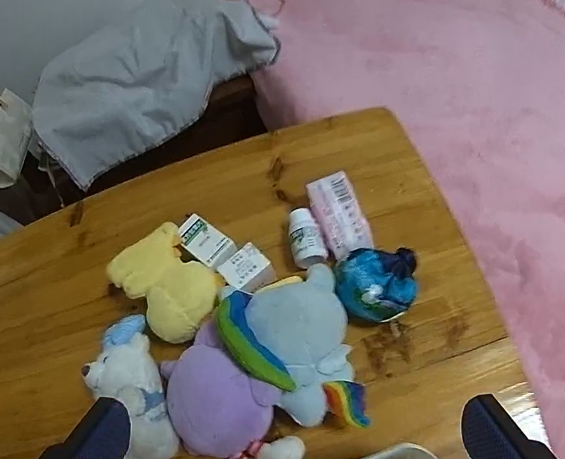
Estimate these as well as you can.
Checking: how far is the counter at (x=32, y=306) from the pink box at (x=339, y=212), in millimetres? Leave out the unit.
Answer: 386
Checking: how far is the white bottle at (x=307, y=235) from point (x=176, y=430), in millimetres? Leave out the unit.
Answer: 208
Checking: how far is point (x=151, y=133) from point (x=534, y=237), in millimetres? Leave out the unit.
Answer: 742
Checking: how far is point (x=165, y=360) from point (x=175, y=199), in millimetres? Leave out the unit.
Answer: 198
